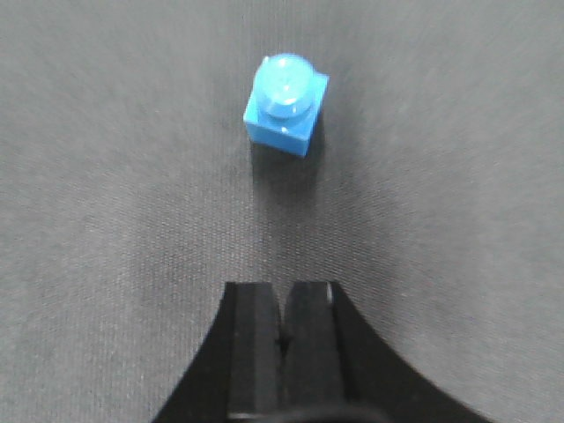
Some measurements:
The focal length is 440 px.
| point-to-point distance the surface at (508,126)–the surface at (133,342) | 231 mm |
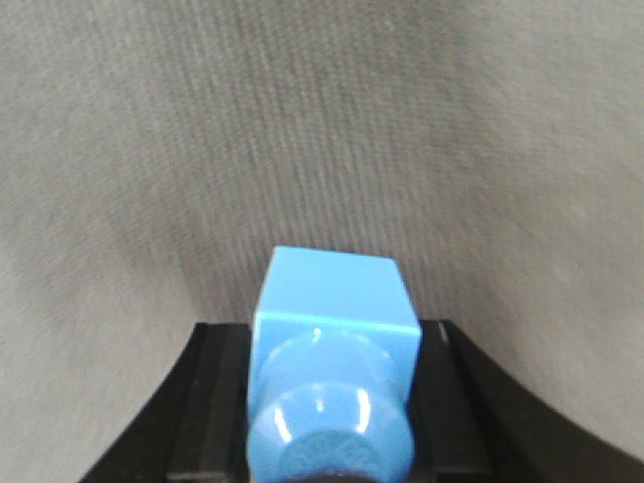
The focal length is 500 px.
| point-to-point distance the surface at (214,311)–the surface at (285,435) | 76 mm |
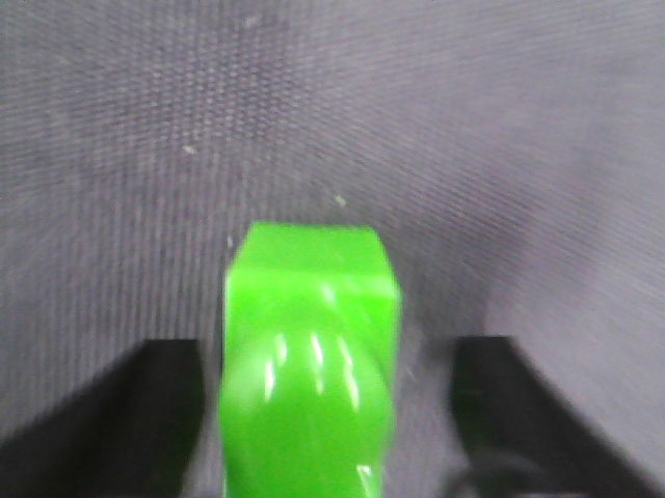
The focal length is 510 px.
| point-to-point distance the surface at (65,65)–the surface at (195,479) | 104 mm |
